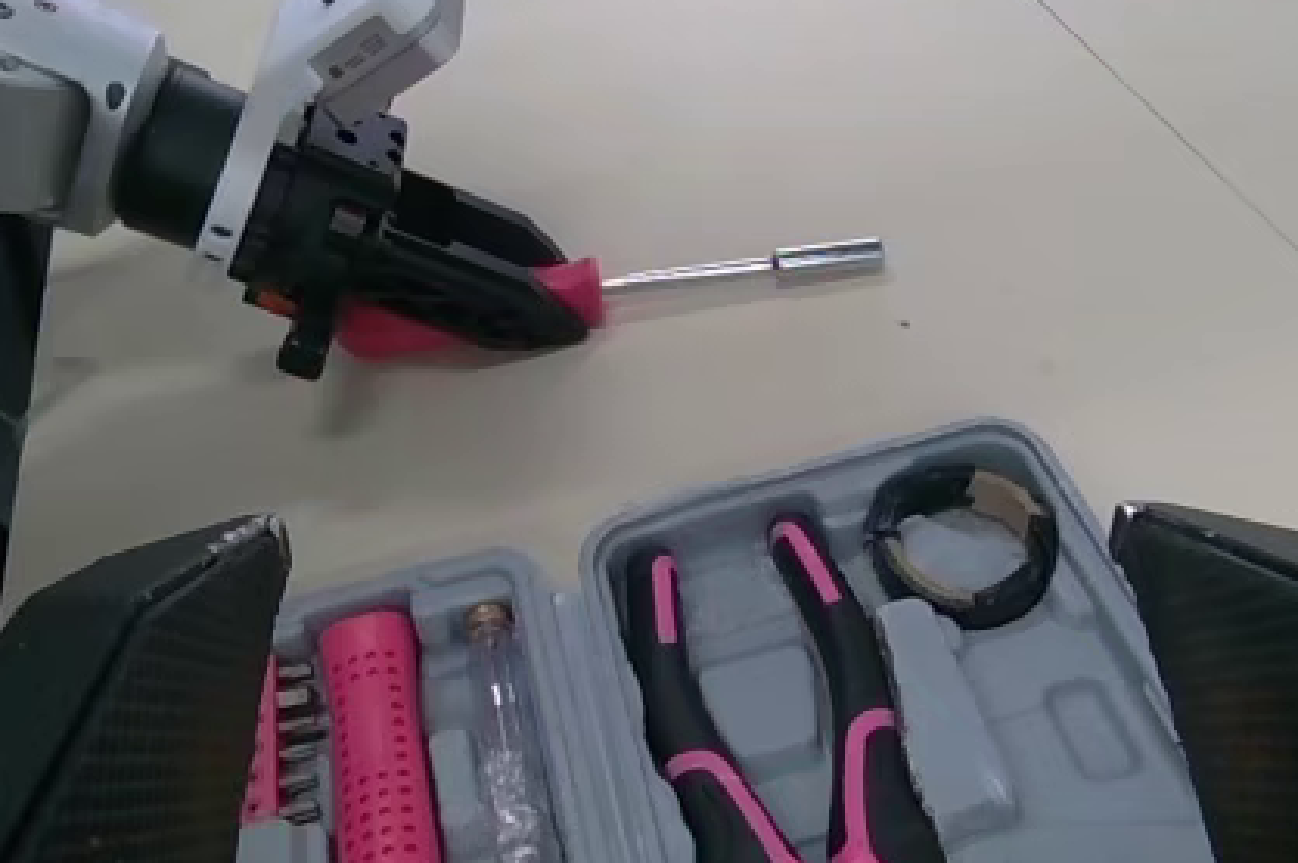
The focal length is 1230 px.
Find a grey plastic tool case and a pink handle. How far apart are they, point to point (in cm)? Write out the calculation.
Grey plastic tool case: at (1035, 724), depth ≈ 26.5 cm
Pink handle: at (386, 836), depth ≈ 26.0 cm
Offset in the image plane ≈ 14.2 cm
Depth offset = 26.5 - 26.0 = 0.5 cm
Total distance = √(offset in the image plane² + depth offset²) = √(14.2² + 0.5²) = 14.2 cm
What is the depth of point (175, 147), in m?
0.334
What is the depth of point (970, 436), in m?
0.310
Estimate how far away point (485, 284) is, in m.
0.361
